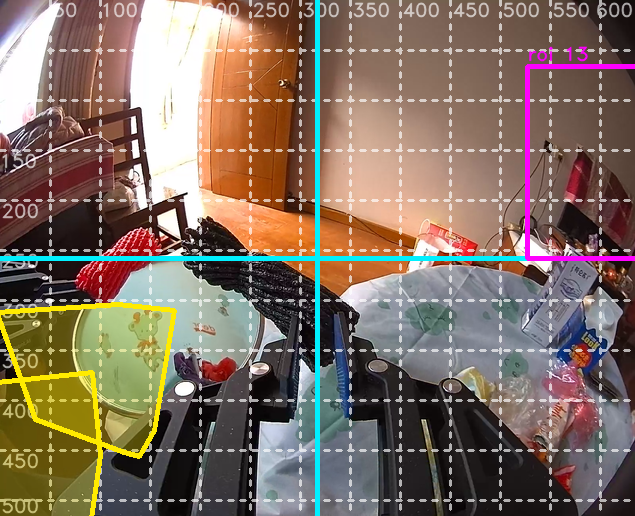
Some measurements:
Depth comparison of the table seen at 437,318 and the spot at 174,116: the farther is the spot at 174,116.
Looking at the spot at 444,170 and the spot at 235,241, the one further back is the spot at 444,170.
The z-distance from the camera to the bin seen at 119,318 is 25 centimeters.
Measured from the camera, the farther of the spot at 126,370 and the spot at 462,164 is the spot at 462,164.
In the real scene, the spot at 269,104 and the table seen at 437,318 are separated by 176 centimeters, point to point.
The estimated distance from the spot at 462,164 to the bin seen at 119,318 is 168 centimeters.
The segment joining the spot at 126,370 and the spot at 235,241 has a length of 28 centimeters.
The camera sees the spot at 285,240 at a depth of 154 centimeters.
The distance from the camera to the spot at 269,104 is 147 centimeters.
